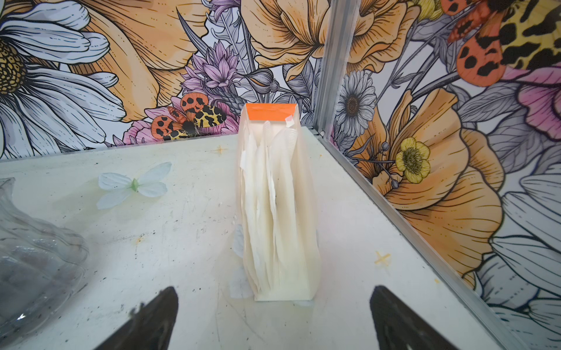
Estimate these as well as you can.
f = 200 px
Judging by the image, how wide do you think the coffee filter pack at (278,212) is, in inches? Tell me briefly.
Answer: The width across the coffee filter pack at (278,212) works out to 2.3 inches.
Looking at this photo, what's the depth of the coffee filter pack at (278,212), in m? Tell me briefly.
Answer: The coffee filter pack at (278,212) lies at roughly 0.158 meters from the camera.
